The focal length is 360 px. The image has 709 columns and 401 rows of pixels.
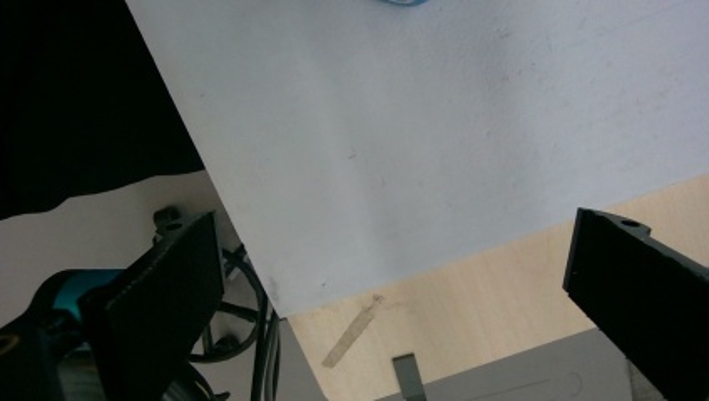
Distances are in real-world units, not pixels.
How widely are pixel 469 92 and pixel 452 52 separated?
29mm

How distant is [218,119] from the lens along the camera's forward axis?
0.25m

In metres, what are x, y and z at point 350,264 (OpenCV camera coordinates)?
(-0.003, 0.050, 0.279)

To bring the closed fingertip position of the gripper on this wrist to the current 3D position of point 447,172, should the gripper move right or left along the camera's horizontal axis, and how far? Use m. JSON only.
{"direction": "right", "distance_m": 0.058}

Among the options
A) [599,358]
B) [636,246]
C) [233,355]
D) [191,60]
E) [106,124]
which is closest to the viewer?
[636,246]

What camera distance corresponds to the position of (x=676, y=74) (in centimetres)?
25.0

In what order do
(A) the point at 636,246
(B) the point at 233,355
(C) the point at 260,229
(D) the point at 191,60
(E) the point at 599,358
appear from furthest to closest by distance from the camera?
(E) the point at 599,358, (B) the point at 233,355, (C) the point at 260,229, (D) the point at 191,60, (A) the point at 636,246

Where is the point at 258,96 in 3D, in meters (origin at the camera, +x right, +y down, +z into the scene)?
(-0.065, -0.070, 0.245)

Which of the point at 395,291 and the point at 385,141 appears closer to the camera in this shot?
the point at 385,141

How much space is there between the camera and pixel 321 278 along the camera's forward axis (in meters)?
0.28

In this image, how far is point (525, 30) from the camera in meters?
0.24

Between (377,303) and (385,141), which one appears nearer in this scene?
(385,141)

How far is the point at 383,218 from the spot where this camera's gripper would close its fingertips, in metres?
0.16

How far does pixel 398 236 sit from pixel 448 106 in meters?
0.10

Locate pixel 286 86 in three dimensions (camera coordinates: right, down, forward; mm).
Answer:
(-45, -76, 244)

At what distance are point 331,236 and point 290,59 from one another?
12.7 cm

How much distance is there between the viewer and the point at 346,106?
0.814 ft

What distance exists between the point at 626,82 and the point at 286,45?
0.23 metres

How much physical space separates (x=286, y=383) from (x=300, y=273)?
3.159ft

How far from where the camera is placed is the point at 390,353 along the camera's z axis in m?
0.32

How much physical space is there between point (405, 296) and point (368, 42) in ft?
0.66

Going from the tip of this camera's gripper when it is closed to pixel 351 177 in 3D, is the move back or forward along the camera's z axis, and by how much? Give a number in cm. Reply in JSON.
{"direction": "forward", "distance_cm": 14.8}

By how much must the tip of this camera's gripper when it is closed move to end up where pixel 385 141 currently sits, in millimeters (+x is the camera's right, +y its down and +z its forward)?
(13, -48, 142)

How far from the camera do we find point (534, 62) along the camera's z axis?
245mm

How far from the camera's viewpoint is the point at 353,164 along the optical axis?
0.26 meters

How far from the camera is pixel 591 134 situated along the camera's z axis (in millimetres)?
259

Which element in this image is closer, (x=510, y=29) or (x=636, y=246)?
(x=636, y=246)
